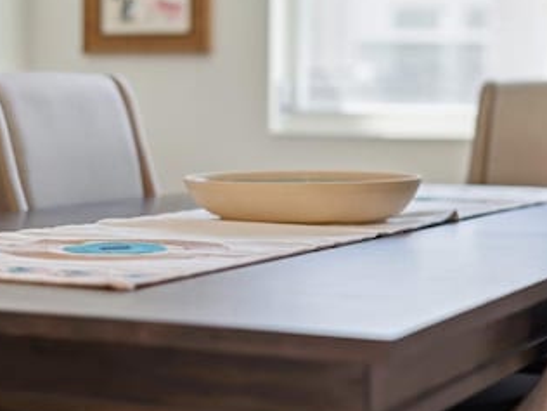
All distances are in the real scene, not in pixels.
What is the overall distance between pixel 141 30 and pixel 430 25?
905 millimetres

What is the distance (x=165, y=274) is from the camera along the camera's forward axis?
4.36 feet

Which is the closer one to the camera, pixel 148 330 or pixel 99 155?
pixel 148 330

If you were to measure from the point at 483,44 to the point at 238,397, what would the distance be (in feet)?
11.3

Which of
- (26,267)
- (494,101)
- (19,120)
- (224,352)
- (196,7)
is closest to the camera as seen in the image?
(224,352)

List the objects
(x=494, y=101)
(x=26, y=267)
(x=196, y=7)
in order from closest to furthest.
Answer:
(x=26, y=267) < (x=494, y=101) < (x=196, y=7)

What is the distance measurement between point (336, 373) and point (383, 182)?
36.2 inches

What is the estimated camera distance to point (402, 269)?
1466mm

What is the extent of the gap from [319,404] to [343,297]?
218mm

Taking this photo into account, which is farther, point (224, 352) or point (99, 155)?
point (99, 155)

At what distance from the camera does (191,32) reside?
4.54m

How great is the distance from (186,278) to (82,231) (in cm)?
54

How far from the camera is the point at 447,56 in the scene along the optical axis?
4411mm

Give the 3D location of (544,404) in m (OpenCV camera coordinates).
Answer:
(0.26, 0.19, 1.41)

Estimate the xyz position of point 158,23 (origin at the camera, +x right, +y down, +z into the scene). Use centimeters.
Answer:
(-36, -57, 459)

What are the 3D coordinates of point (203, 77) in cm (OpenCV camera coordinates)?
(-22, -40, 457)

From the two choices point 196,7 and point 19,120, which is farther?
point 196,7

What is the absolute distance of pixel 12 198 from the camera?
8.42ft

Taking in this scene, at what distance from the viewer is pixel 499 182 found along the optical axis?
3280 mm

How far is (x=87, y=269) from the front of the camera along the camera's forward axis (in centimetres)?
137

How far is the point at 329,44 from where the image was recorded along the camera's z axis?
453 cm

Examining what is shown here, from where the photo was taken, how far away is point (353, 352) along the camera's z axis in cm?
100

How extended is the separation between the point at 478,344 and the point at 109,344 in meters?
0.32
